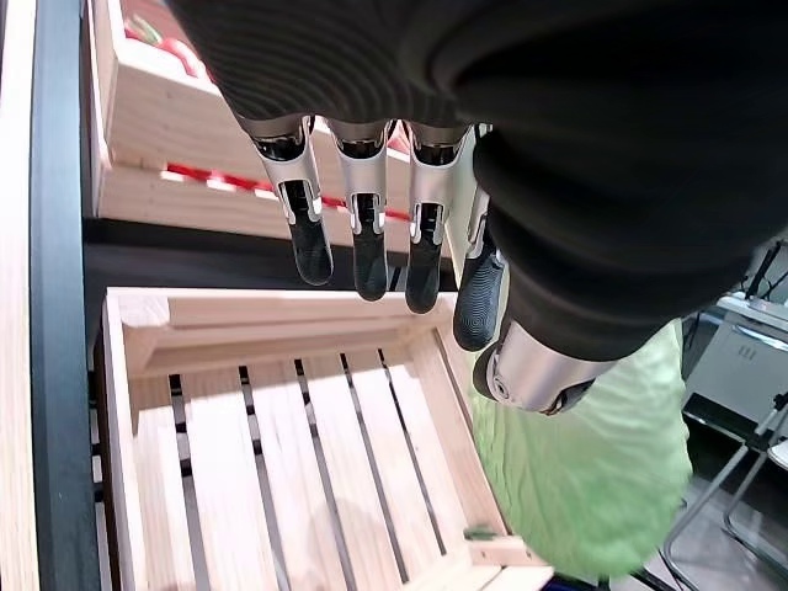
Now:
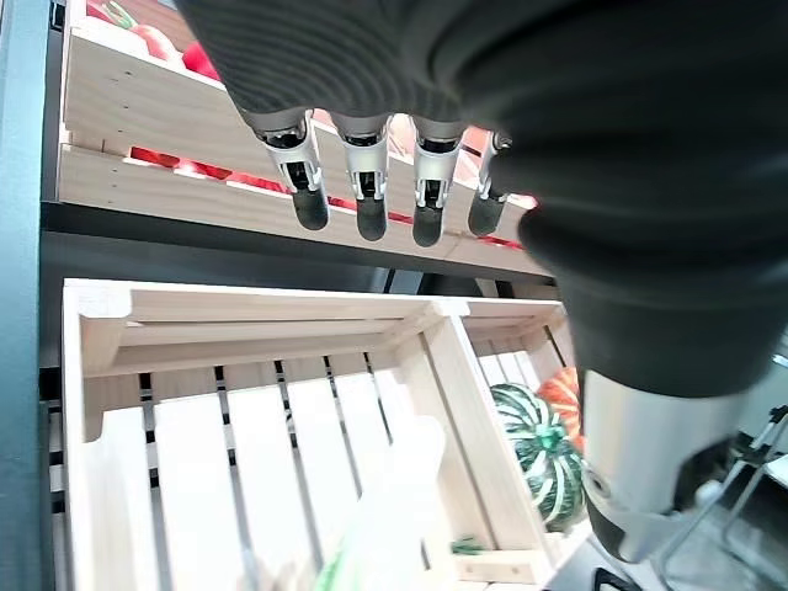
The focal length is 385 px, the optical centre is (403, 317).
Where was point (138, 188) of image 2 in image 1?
[172, 201]
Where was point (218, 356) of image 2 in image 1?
[245, 356]
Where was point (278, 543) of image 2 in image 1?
[305, 530]
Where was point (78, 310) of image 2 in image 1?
[121, 319]
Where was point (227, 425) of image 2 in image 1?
[252, 416]
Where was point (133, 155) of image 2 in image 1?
[169, 170]
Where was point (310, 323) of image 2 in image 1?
[329, 321]
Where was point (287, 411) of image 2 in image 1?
[307, 404]
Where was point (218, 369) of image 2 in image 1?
[242, 369]
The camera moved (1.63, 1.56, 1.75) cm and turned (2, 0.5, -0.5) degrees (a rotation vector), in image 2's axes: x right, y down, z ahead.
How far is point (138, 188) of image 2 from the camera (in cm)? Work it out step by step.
In image 1: (172, 201)
Lens distortion: small
Corrected for the turn = (172, 201) rotated by (-2, -0.5, 0.5) degrees = (171, 213)
Parallax in x = 171 - 138 = 33 px
Pixels from centre = 171 - 403 = -232 px
Depth = (focal length * move right - pixels from centre * move ahead) / parallax = (385 * 1.63 - (-232) * 1.75) / 33 = (627.55 - (-406)) / 33 = 1033.55 / 33 = 31.3 cm
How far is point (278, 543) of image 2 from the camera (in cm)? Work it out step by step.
In image 1: (305, 530)
Lens distortion: small
Corrected for the turn = (305, 530) rotated by (-2, -0.5, 0.5) degrees = (297, 548)
Parallax in x = 297 - 278 = 19 px
Pixels from centre = 297 - 403 = -106 px
Depth = (focal length * move right - pixels from centre * move ahead) / parallax = (385 * 1.63 - (-106) * 1.75) / 19 = (627.55 - (-185.5)) / 19 = 813.05 / 19 = 42.8 cm
